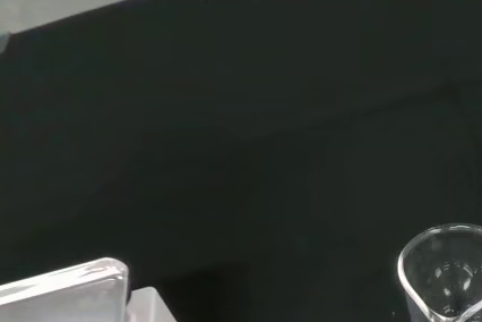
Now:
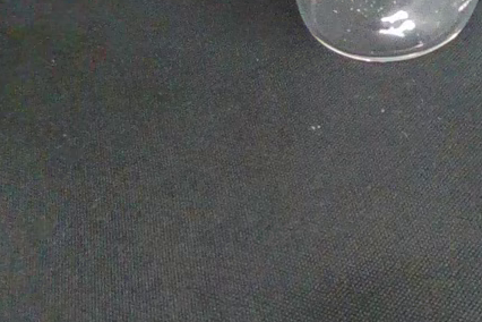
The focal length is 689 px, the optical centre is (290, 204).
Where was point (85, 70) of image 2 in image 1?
out of view
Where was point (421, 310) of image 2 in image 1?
out of view
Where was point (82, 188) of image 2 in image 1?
out of view
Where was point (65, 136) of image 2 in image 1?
out of view
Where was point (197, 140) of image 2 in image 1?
out of view
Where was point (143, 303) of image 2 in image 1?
out of view
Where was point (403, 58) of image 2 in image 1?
out of view
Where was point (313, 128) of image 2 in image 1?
out of view
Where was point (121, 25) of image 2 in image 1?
out of view
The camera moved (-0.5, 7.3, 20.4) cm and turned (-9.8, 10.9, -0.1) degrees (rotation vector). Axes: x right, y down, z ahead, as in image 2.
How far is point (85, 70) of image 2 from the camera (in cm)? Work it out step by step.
Same point in image 1: out of view, so can't triangulate
Estimated depth ≈ 19.4 cm
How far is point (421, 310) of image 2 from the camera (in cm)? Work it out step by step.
Same point in image 1: out of view, so can't triangulate
Estimated depth ≈ 14.3 cm
